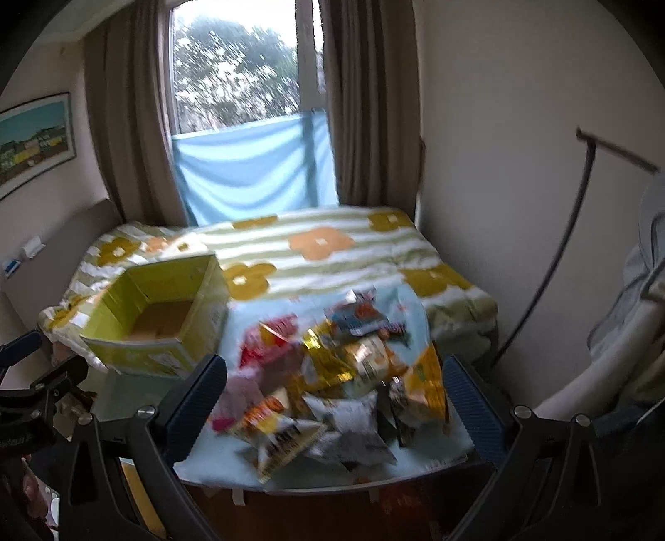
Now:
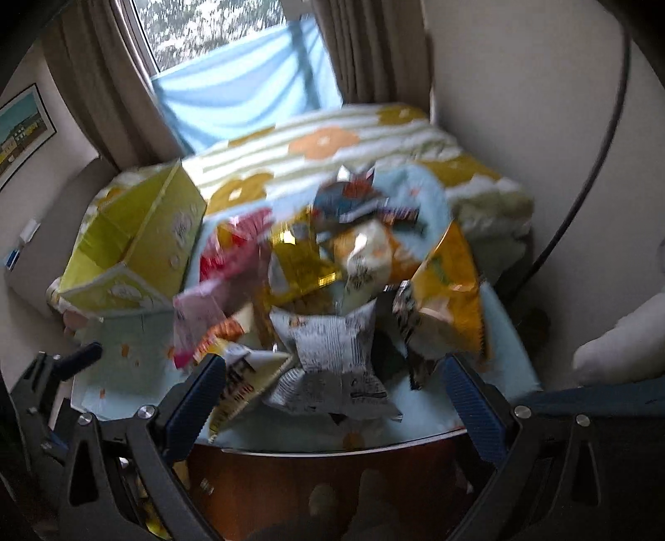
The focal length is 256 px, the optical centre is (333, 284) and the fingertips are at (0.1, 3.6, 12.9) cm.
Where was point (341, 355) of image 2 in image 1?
[362, 424]
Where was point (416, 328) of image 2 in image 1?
[405, 408]
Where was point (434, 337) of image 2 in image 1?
[416, 413]
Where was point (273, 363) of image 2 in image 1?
[312, 428]
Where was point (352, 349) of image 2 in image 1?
[368, 420]
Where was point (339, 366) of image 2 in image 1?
[361, 430]
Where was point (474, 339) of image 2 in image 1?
[441, 413]
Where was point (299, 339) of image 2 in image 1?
[336, 414]
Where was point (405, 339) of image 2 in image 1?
[396, 415]
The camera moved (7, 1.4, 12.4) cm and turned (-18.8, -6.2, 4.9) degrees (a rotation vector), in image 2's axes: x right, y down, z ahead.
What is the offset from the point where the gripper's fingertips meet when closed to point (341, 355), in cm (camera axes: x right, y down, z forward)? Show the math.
In image 1: (362, 424)
Lens distortion: too large to triangulate
Depth ≈ 18.2 cm
Right of the camera ≈ 0.6 cm
Down from the camera ≈ 5.2 cm
From the fingertips = (right, down, depth) - fingertips = (0.6, 5.2, 18.2) - (0.1, 3.6, 12.9) = (0.5, 1.6, 5.3) cm
Between the fingers? no
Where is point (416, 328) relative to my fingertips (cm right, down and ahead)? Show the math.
In image 1: (405, 408)
Lens distortion: too large to triangulate
Depth ≈ 19.9 cm
Right of the camera ≈ 6.8 cm
Down from the camera ≈ 3.6 cm
From the fingertips = (right, down, depth) - fingertips = (6.8, 3.6, 19.9) - (0.1, 3.6, 12.9) = (6.7, 0.0, 7.0) cm
Between the fingers? no
